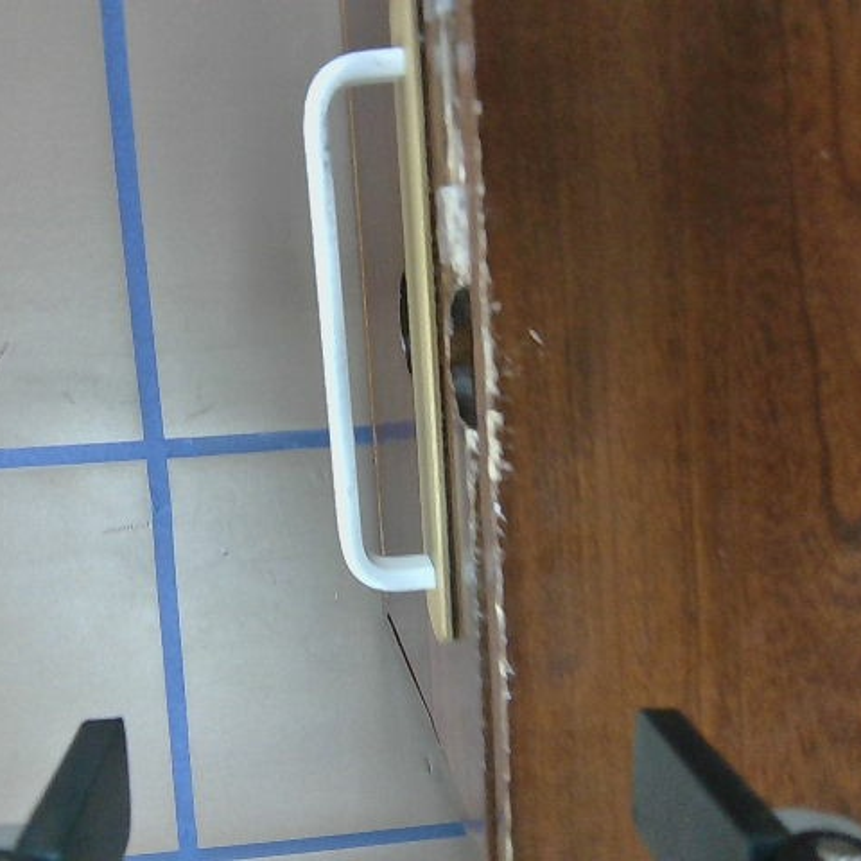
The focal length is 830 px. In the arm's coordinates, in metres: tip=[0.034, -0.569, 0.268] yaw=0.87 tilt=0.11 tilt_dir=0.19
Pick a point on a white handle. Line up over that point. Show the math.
White handle: pixel (366, 67)
Spot straight below the gripper: (290, 449)
Offset right in the image: about 0.016 m
Offset up in the image: about 0.146 m
Image right, in the arm's axes = (cos(yaw), sin(yaw)) = (cos(0.87), sin(0.87)) = (0.645, 0.764)
Image up, in the arm's axes = (-sin(yaw), cos(yaw)) = (-0.764, 0.645)
Move = offset right * image right + offset up * image up = 0.016 * (0.645, 0.764) + 0.146 * (-0.764, 0.645) = (-0.101, 0.106) m
Goal = tip + move = (0.034, -0.569) + (-0.101, 0.106) = (-0.067, -0.463) m
Distance to move = sqrt((-0.101)^2 + 0.106^2) = 0.146 m
Already lined up (within 0.02 m)? 0.146 >= 0.02, so no
